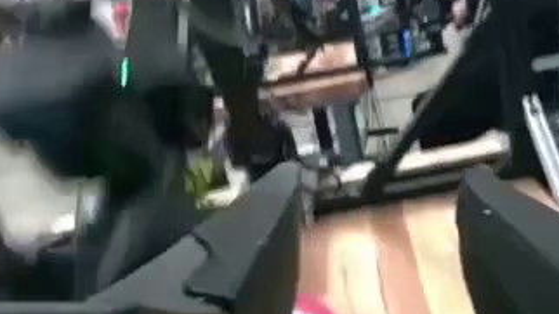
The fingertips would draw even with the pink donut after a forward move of 31.4 centimeters.
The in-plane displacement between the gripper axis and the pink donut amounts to 3.5 centimeters left and 30.0 centimeters down.
